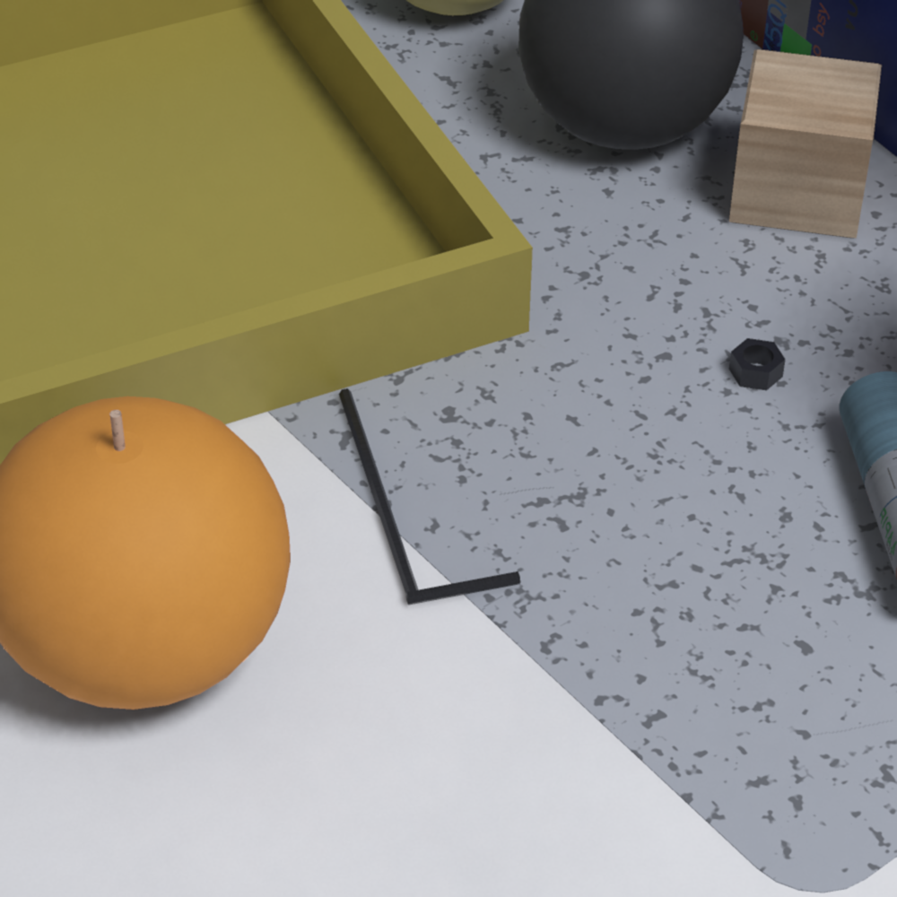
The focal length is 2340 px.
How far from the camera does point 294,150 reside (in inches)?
27.67

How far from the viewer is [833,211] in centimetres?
67.3

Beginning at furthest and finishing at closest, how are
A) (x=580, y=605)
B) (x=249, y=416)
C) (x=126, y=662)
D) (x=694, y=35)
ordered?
(x=694, y=35) → (x=249, y=416) → (x=580, y=605) → (x=126, y=662)

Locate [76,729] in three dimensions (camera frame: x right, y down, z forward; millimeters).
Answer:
(-87, 66, 547)

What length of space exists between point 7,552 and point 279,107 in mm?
245

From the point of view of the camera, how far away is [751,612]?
0.57 metres

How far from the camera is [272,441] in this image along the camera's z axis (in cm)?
61.7

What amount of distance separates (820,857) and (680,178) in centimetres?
24.7

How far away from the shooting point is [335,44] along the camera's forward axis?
70.5 centimetres

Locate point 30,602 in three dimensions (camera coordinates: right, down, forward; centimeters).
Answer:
(-9.2, 3.4, 51.2)

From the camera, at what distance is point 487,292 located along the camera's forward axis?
63.2 centimetres

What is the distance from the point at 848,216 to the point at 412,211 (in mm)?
126

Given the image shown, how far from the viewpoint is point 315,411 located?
0.62 meters

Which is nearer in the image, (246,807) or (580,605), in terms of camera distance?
(246,807)

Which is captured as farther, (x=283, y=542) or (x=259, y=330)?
(x=259, y=330)

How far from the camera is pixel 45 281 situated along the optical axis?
65.8 centimetres

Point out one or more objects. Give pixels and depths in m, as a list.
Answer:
- nut (756, 355): 0.638 m

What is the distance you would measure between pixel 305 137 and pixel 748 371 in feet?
0.54
